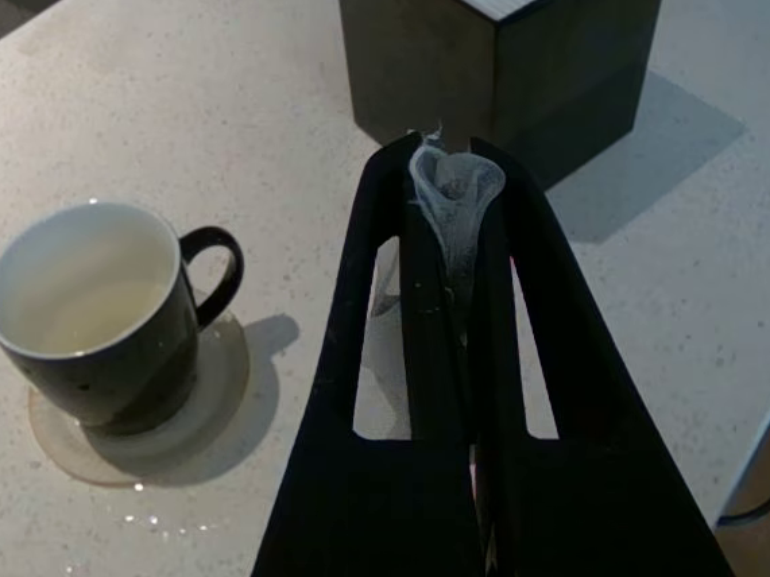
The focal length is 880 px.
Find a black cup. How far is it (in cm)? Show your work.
Position in the image: (96, 318)
Edges: (57, 404), (145, 212)
Span in the image = sqrt((145 - 57)^2 + (404 - 212)^2) = 211 px
Actual span: about 9.6 cm
Distance = focal length * actual span / span in the image = 880 * 9.6 / 211 = 40.0 cm
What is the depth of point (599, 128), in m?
0.51
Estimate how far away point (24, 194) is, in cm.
55.4
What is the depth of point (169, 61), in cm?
61.8
